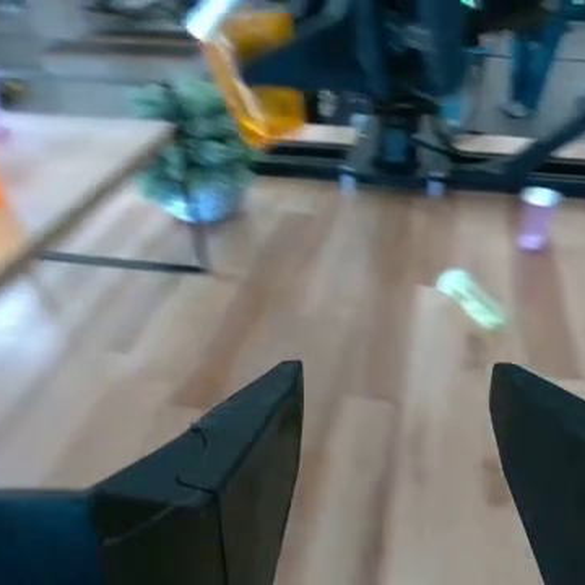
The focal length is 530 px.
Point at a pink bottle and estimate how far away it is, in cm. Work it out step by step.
Position in the image: (541, 200)
Endpoints: (524, 249), (543, 187)
Size in the image = √((543 − 524)² + (249 − 187)²) = 65 px
Actual size ≈ 6.4 cm
Depth = focal length × actual size ÷ size in the image = 530 × 6.4 ÷ 65 = 52.2 cm
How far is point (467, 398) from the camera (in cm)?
38.3
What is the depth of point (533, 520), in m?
0.088
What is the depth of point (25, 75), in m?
3.772
